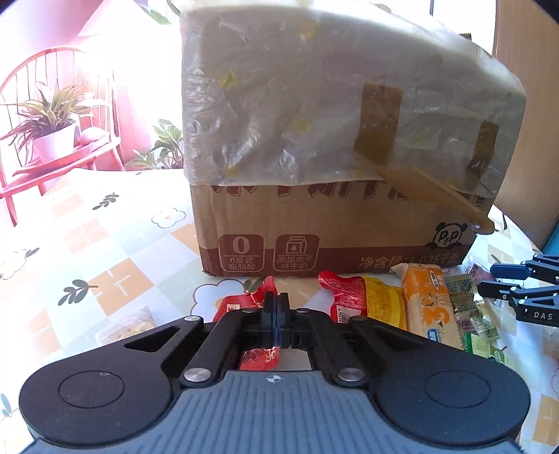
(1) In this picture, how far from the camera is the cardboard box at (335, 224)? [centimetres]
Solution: 19.9
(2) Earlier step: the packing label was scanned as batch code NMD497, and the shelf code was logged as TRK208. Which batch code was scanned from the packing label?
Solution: The batch code scanned from the packing label was NMD497.
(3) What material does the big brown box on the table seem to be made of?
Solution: It seems to be made of cardboard.
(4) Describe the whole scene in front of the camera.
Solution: A black gripper reaches over a table covered with a pale, flower-patterned checked cloth, where several colourful small packets lie in front of a large brown box draped in clear plastic. Another black mechanical part pokes in from the right. Behind the table, a potted plant with long leaves sits on a reddish chair.
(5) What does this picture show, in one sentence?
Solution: It shows a black robotic gripper above a patterned tabletop with small colourful packets in front of a plastic-covered brown box.
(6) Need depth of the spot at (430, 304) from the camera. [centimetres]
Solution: 18.1
